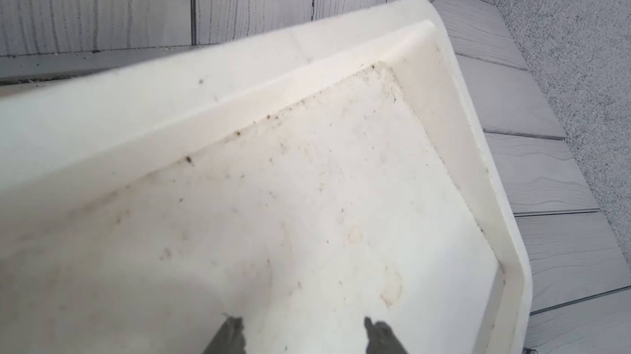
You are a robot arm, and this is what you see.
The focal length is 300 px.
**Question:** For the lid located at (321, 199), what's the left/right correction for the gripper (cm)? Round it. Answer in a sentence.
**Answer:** The side-to-side move that centers the gripper on the lid located at (321, 199) is 1 centimetre to the right.

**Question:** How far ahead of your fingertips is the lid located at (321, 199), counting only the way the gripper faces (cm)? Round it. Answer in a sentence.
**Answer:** The approach-axis offset between the TCP and the lid located at (321, 199) is 5 centimetres.

